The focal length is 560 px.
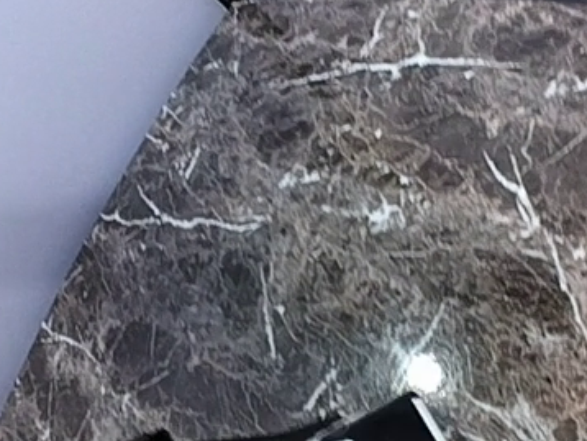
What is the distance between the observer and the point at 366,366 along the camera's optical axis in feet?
1.278

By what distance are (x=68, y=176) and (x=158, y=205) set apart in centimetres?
16.6

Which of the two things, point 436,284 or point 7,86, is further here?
point 7,86

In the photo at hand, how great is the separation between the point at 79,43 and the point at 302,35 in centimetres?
29.2

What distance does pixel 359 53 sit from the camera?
1.797 feet

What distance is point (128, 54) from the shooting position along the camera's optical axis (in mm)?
723

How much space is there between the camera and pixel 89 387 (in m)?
0.560

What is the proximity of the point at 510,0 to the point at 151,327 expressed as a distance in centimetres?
46.6

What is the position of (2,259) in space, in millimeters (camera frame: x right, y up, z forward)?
(-374, -46, 656)

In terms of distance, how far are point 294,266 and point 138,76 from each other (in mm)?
418

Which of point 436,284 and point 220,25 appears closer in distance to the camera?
point 436,284

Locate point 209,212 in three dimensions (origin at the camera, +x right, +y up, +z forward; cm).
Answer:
(-8.6, 0.9, 56.8)

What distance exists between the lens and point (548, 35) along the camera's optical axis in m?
0.426

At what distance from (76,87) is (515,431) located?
0.637 m

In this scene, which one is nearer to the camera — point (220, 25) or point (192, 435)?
point (192, 435)

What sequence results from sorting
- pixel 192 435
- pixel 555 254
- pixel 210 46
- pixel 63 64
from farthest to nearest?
pixel 210 46
pixel 63 64
pixel 192 435
pixel 555 254

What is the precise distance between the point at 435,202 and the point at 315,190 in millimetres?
118

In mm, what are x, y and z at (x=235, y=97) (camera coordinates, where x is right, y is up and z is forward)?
(-68, 142, 638)

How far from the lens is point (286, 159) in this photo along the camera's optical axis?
536mm

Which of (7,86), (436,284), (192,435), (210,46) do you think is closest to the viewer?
(436,284)

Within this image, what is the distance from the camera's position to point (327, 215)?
47.5 cm

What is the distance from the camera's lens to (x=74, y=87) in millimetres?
680

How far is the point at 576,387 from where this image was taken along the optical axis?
0.299m
